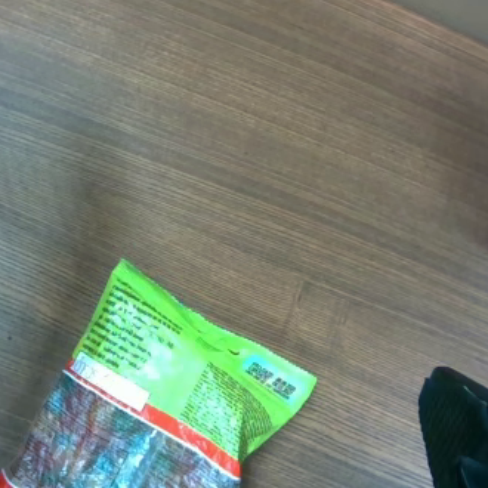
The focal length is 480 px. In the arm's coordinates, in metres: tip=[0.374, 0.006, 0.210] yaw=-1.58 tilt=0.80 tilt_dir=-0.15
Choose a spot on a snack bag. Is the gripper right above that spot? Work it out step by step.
Snack bag: pixel (175, 395)
Where the gripper would land: (133, 393)
Error right in the picture: about 0.024 m
Error up in the picture: about -0.002 m
Picture right, in the arm's axes = (cos(yaw), sin(yaw)) = (cos(-1.58), sin(-1.58)) = (-0.009, -1.000)
Picture up, in the arm's axes = (-sin(yaw), cos(yaw)) = (1.000, -0.009)
Move = error right * picture right + error up * picture up = 0.024 * (-0.009, -1.000) + (-0.002) * (1.000, -0.009) = (-0.002, -0.024) m
Goal = tip + move = (0.374, 0.006) + (-0.002, -0.024) = (0.372, -0.018) m
Length of the move = sqrt((-0.002)^2 + (-0.024)^2) = 0.024 m
Lined up (within 0.02 m)? 0.024 >= 0.02, so no
